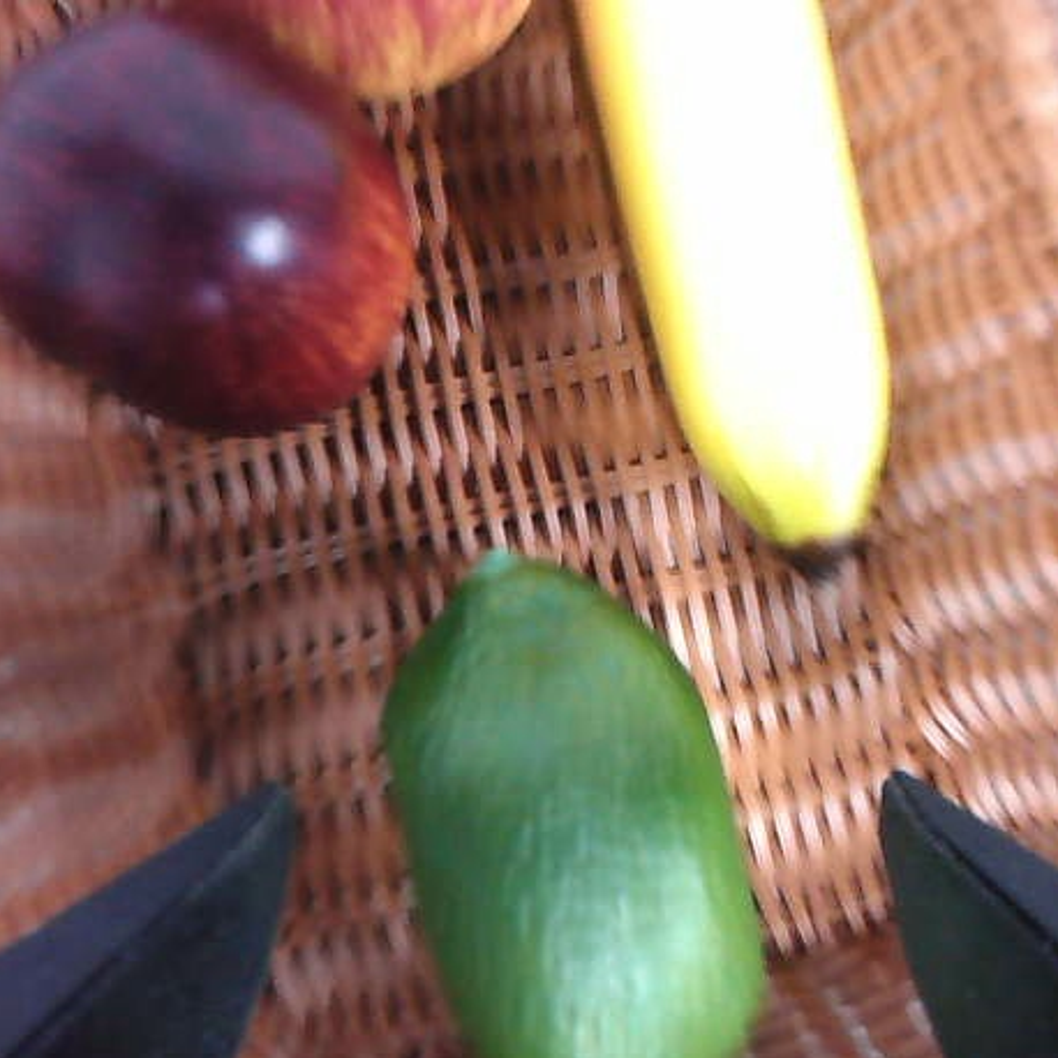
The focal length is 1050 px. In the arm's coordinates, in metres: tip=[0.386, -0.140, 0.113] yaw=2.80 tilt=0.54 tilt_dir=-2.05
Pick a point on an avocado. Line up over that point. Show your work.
Avocado: pixel (571, 842)
Where the gripper would land: (584, 797)
Error right in the picture ~ -0.001 m
Error up in the picture ~ -0.006 m
Picture right, in the arm's axes = (cos(yaw), sin(yaw)) = (cos(2.80), sin(2.80)) = (-0.942, 0.335)
Picture up, in the arm's axes = (-sin(yaw), cos(yaw)) = (-0.335, -0.942)
Move = error right * picture right + error up * picture up = -0.001 * (-0.942, 0.335) + (-0.006) * (-0.335, -0.942) = (0.003, 0.005) m
New position = tip + move = (0.386, -0.140) + (0.003, 0.005) = (0.389, -0.135) m
Length of the move = sqrt(0.003**2 + 0.005**2) = 0.006 m
Already lined up (within 0.02 m)? 0.006 < 0.02, so yes
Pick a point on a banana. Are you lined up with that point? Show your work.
Banana: pixel (742, 257)
Where the gripper would land: (584, 797)
Error right in the picture ~ 0.029 m
Error up in the picture ~ 0.089 m
Picture right, in the arm's axes = (cos(yaw), sin(yaw)) = (cos(2.80), sin(2.80)) = (-0.942, 0.335)
Picture up, in the arm's axes = (-sin(yaw), cos(yaw)) = (-0.335, -0.942)
Move = error right * picture right + error up * picture up = 0.029 * (-0.942, 0.335) + 0.089 * (-0.335, -0.942) = (-0.057, -0.074) m
New position = tip + move = (0.386, -0.140) + (-0.057, -0.074) = (0.329, -0.214) m
Length of the move = sqrt((-0.057)**2 + (-0.074)**2) = 0.093 m
Lined up (within 0.02 m)? 0.093 >= 0.02, so no
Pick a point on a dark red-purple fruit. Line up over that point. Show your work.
Dark red-purple fruit: pixel (188, 220)
Where the gripper would land: (584, 797)
Error right in the picture ~ -0.055 m
Error up in the picture ~ 0.080 m
Picture right, in the arm's axes = (cos(yaw), sin(yaw)) = (cos(2.80), sin(2.80)) = (-0.942, 0.335)
Picture up, in the arm's axes = (-sin(yaw), cos(yaw)) = (-0.335, -0.942)
Move = error right * picture right + error up * picture up = -0.055 * (-0.942, 0.335) + 0.080 * (-0.335, -0.942) = (0.025, -0.094) m
New position = tip + move = (0.386, -0.140) + (0.025, -0.094) = (0.411, -0.234) m
Length of the move = sqrt(0.025**2 + (-0.094)**2) = 0.097 m
Already lined up (within 0.02 m)? 0.097 >= 0.02, so no
